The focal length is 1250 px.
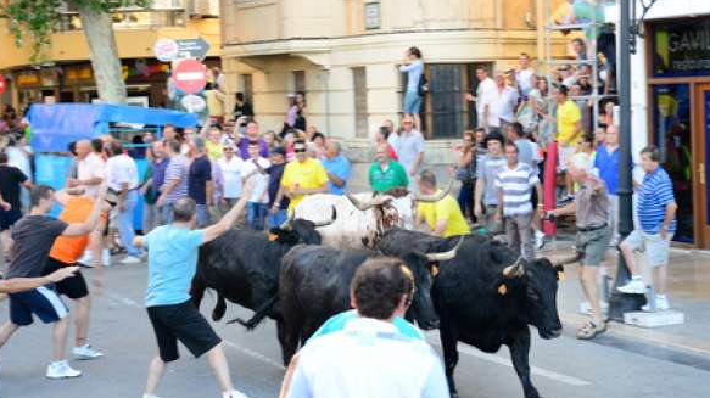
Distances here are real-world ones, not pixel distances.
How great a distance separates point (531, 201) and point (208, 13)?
26.9 m

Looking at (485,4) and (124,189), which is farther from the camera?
(485,4)

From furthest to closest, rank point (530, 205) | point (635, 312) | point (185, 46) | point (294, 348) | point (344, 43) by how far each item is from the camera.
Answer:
point (344, 43)
point (185, 46)
point (530, 205)
point (635, 312)
point (294, 348)

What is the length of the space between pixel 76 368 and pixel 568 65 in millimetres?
12614

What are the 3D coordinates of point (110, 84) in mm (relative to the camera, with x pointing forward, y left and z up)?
(28788, 5618, 2628)

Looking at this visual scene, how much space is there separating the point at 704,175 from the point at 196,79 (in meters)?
10.0

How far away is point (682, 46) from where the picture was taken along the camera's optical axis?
57.8 ft

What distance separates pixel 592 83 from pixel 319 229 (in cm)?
888

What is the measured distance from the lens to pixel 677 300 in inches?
539

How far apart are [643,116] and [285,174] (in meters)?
5.27

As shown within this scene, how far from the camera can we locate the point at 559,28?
65.0ft

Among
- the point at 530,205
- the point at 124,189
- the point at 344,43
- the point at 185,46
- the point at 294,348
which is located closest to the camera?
the point at 294,348

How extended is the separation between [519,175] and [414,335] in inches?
406

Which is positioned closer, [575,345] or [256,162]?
[575,345]

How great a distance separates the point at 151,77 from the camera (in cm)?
4240

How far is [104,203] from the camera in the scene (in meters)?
11.3

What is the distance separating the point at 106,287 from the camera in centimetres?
1660

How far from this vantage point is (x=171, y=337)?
9657 mm

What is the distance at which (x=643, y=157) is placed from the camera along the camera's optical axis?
1280 cm

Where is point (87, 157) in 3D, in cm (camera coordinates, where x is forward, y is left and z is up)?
(1820, 389, 60)

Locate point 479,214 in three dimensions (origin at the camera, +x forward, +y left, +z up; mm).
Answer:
(16404, -1630, -208)

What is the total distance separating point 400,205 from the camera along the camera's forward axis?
13.0 meters

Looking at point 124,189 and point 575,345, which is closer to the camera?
point 575,345
